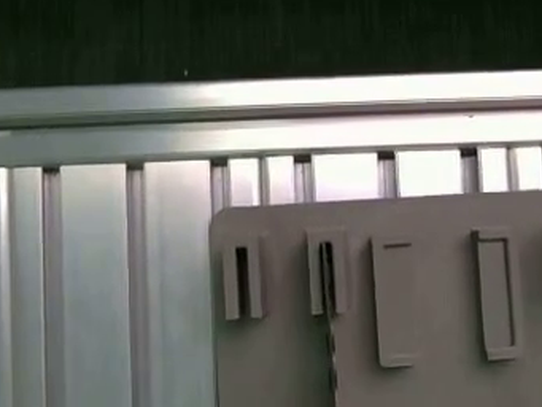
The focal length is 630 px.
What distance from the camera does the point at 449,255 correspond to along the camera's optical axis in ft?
0.93

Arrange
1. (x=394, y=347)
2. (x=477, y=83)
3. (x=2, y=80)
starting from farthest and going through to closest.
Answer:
(x=2, y=80) > (x=477, y=83) > (x=394, y=347)

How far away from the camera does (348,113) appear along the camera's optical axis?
0.30 meters

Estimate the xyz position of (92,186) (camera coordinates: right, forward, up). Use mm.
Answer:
(-83, 305, 8)

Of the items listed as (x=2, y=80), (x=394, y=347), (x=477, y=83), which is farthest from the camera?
(x=2, y=80)

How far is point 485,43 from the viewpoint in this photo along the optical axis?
3.647ft

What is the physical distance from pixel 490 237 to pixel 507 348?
0.163 ft

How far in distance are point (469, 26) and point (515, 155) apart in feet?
2.98

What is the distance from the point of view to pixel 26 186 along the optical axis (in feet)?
1.01

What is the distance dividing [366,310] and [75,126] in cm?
16.3

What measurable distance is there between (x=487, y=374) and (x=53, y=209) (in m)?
0.22

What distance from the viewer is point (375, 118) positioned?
30.0cm

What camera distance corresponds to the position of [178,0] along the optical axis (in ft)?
3.77

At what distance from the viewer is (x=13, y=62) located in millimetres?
1165

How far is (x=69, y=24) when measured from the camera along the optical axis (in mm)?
1160

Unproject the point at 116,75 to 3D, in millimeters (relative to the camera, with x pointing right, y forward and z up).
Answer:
(-268, 1146, 224)

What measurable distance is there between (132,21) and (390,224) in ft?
3.19

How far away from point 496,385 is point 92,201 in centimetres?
20.6

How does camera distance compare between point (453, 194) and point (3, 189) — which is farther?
point (3, 189)

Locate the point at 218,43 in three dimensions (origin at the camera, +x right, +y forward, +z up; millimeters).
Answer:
(-90, 1137, 281)

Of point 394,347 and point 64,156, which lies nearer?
point 394,347

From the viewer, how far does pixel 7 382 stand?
0.984 ft
